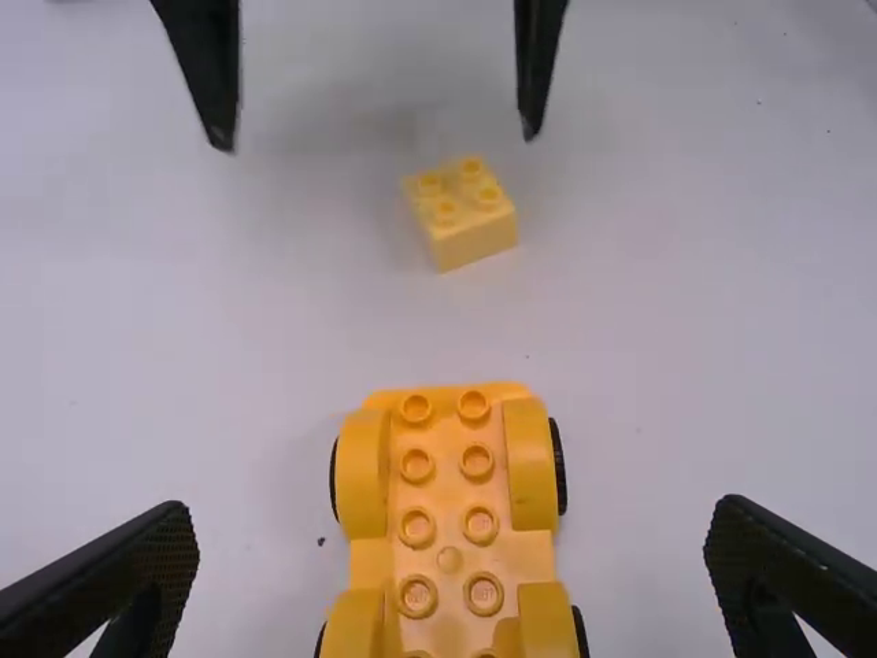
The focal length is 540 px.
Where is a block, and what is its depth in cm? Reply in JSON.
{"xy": [461, 206], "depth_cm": 19.4}
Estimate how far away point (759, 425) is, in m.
0.161
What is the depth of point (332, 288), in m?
0.206
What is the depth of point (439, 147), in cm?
24.3
